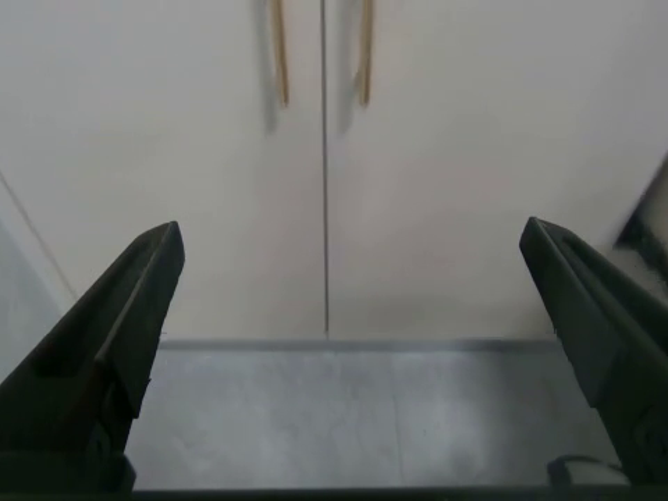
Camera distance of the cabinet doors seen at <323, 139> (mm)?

529 millimetres

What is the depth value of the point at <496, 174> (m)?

0.56 metres

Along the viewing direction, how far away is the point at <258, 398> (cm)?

82 centimetres

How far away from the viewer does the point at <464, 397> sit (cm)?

83 centimetres

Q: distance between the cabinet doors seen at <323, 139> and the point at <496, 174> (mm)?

217 millimetres

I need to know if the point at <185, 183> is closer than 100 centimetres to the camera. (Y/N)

Y

